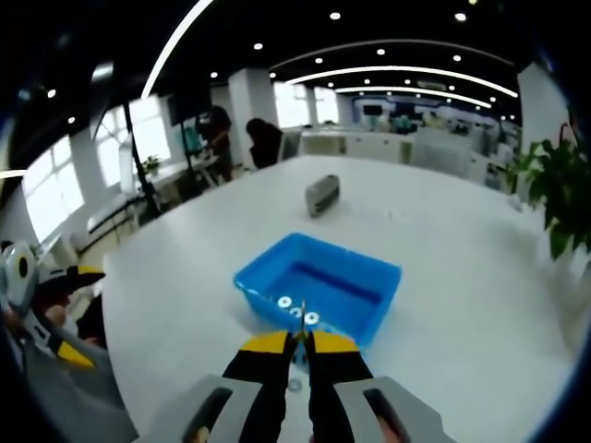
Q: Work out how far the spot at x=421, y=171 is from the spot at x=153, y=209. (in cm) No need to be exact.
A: around 123 cm
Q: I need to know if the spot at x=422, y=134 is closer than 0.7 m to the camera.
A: no
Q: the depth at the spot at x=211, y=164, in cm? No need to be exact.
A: around 206 cm
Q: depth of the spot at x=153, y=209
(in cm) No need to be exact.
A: around 72 cm
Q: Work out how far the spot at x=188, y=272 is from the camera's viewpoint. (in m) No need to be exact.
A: around 0.32 m
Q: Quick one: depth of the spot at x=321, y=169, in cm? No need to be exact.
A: around 80 cm
